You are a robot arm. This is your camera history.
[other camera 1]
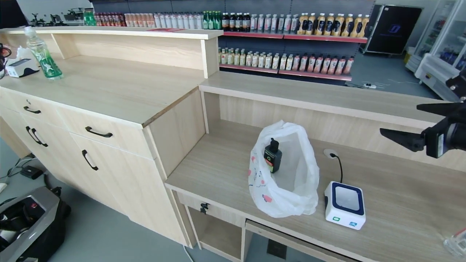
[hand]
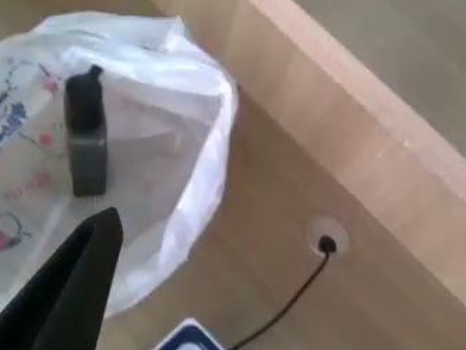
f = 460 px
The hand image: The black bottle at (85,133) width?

36 millimeters

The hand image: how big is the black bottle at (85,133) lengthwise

122 millimeters

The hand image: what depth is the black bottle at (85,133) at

421 millimeters

